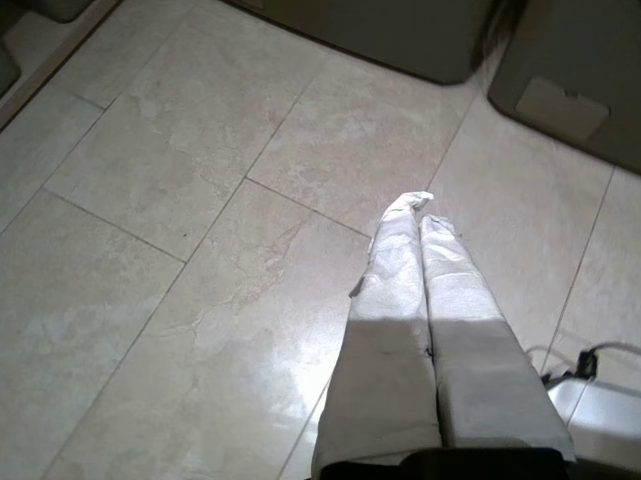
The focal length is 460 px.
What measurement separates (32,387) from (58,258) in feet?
0.77

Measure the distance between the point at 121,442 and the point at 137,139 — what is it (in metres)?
0.59

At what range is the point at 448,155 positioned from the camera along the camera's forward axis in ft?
3.14

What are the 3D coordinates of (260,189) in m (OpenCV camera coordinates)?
(-0.118, -0.101, 0.962)

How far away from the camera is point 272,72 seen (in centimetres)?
105.1

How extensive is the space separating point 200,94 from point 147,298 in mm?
451

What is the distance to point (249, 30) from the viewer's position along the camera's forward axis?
1090mm

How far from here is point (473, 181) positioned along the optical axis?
3.065ft

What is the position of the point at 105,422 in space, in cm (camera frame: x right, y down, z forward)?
(-37.2, 32.1, 84.7)

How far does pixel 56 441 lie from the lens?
84.4cm

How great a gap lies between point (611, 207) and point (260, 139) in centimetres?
74.5

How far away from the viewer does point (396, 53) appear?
3.212ft

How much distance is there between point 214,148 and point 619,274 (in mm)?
858

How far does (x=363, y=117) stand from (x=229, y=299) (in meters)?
0.47

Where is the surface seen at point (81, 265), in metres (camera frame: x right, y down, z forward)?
(-0.451, 0.049, 0.937)

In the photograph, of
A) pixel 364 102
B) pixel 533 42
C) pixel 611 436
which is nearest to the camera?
pixel 611 436

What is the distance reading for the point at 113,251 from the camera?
94.1cm

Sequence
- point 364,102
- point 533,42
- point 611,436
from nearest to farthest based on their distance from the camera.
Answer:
point 611,436 < point 533,42 < point 364,102

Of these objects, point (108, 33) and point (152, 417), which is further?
point (108, 33)

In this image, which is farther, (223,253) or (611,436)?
(223,253)

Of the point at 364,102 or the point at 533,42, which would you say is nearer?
the point at 533,42

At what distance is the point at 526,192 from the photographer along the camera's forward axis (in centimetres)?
91.6

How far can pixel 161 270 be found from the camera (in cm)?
92.2
